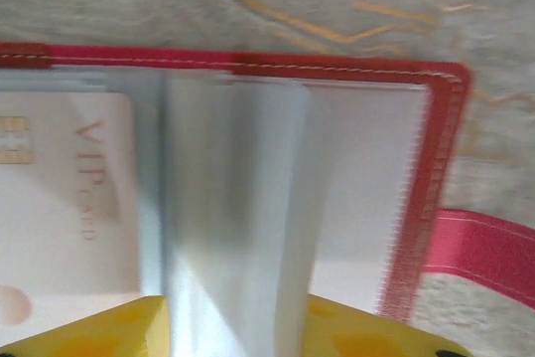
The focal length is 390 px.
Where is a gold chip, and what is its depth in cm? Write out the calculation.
Pixel: (11, 140)
Endpoints: (11, 116), (11, 163)
Apparent size = 163 - 116 = 47 px
True size ≈ 1.1 cm
Distance = focal length * true size / apparent size = 390 * 1.1 / 47 = 9.1 cm
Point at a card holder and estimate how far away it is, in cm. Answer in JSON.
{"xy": [200, 56], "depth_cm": 9.3}
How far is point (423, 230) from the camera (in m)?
0.114
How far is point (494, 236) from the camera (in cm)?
11.3
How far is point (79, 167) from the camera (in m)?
0.095
